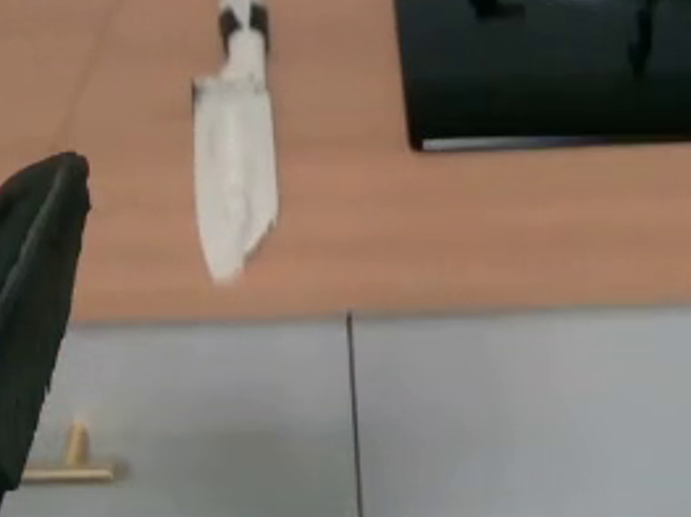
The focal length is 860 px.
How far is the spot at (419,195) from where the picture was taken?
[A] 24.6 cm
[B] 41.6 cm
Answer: B
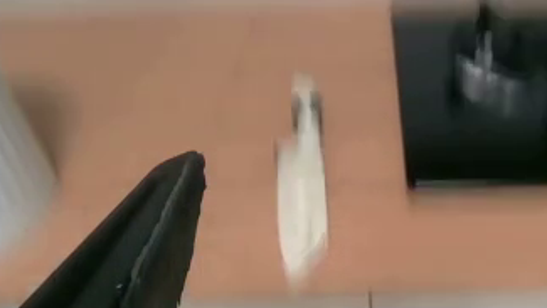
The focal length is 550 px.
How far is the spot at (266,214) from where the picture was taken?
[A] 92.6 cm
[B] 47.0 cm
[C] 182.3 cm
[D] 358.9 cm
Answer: B
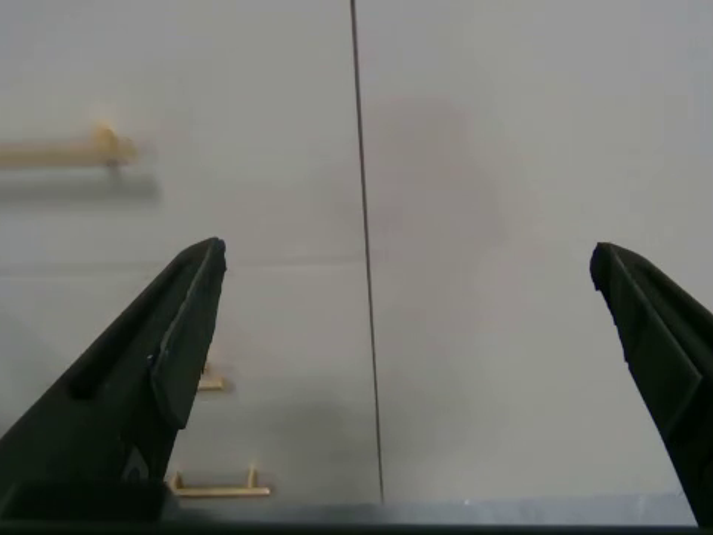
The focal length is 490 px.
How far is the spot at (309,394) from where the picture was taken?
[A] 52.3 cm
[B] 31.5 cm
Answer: A
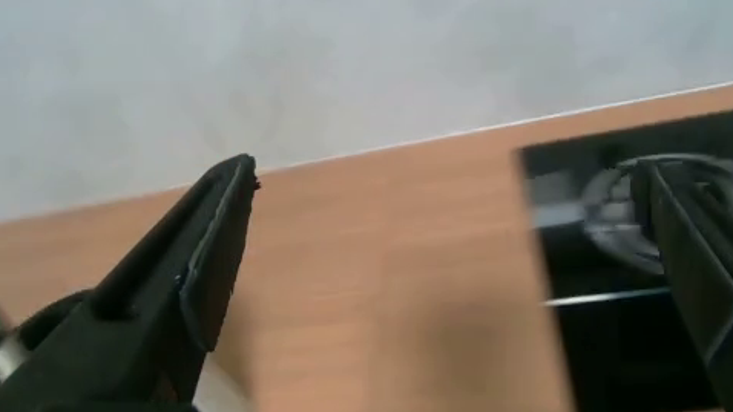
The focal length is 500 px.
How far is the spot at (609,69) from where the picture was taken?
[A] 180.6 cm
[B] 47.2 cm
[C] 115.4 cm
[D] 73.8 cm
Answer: D
